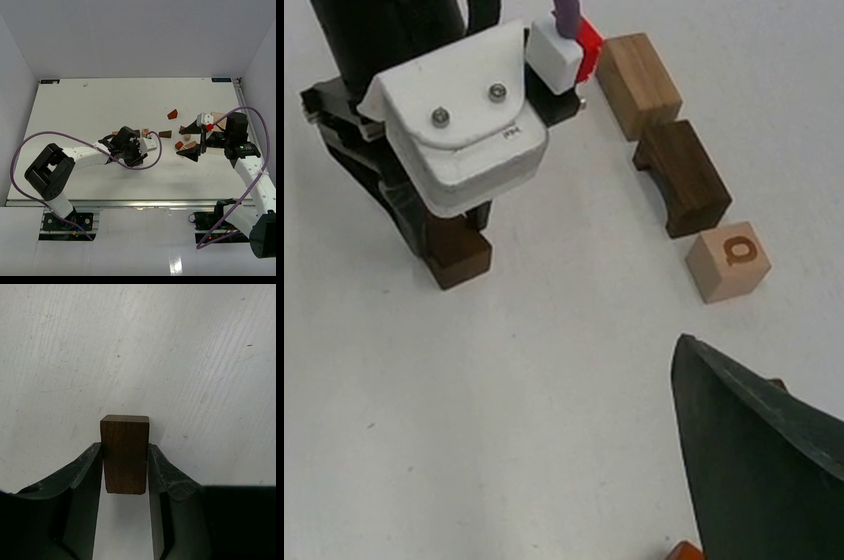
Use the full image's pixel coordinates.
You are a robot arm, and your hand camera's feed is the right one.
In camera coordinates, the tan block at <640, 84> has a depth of 44.0 cm.
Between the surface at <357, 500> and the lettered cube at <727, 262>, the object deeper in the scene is the lettered cube at <727, 262>.
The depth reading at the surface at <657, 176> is 43.0 cm.
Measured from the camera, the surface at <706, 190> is 41.0 cm away.
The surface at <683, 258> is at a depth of 42.2 cm.
